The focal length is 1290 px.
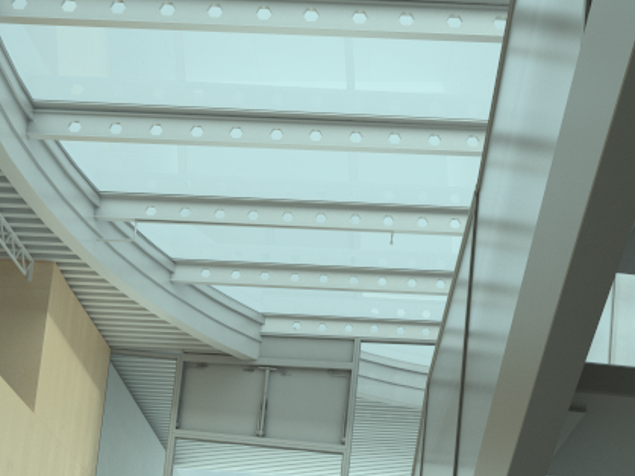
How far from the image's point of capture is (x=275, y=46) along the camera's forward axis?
30.7 feet

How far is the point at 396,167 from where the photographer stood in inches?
437

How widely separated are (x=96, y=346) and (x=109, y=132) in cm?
441

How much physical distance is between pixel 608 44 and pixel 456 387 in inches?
72.6

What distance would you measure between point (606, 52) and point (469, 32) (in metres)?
7.53

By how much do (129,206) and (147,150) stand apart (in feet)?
3.40

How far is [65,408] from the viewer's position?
1290 cm

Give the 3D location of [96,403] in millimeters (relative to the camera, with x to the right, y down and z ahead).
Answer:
(-2433, 1816, 14323)

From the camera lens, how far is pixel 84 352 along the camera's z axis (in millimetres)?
13620

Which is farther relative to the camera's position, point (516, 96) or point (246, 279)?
point (246, 279)

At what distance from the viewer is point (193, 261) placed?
1350cm

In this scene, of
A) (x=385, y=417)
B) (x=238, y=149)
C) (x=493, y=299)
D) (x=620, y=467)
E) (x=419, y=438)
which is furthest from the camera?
(x=385, y=417)

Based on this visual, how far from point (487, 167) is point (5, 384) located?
28.1 ft

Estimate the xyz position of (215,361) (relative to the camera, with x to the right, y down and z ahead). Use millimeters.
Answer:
(-1163, 1408, 14928)

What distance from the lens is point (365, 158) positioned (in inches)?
432

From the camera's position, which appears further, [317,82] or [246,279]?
[246,279]

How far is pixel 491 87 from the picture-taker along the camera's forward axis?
975 centimetres

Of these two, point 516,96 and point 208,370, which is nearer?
point 516,96

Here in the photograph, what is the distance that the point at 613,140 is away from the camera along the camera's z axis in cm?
118

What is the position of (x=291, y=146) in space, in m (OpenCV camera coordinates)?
(-0.19, -0.65, 10.27)

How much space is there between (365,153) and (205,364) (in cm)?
491

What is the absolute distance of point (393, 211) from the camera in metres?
11.9

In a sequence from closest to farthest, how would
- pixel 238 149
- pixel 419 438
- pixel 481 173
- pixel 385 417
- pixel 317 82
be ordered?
pixel 481 173 < pixel 419 438 < pixel 317 82 < pixel 238 149 < pixel 385 417
